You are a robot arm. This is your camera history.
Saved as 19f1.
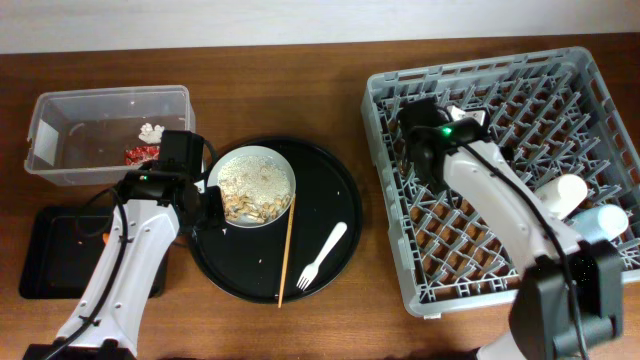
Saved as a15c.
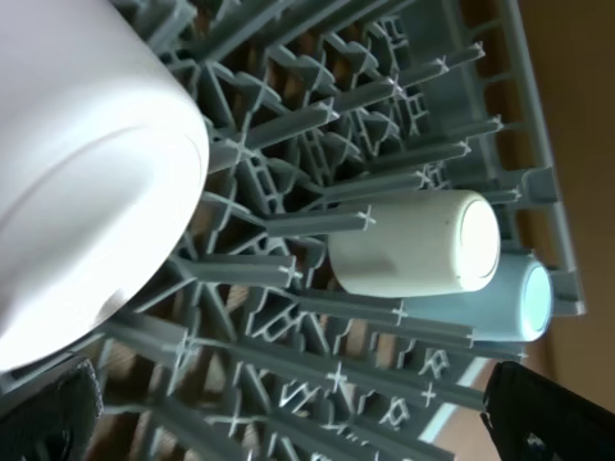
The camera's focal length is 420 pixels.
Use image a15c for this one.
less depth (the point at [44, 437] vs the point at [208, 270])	point at [44, 437]
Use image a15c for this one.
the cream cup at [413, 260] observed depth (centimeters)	23.9
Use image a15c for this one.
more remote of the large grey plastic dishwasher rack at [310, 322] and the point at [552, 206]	point at [552, 206]
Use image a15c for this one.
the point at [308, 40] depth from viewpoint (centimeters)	28.7
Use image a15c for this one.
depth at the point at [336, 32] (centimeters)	30.6
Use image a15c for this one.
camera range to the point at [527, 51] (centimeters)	31.3
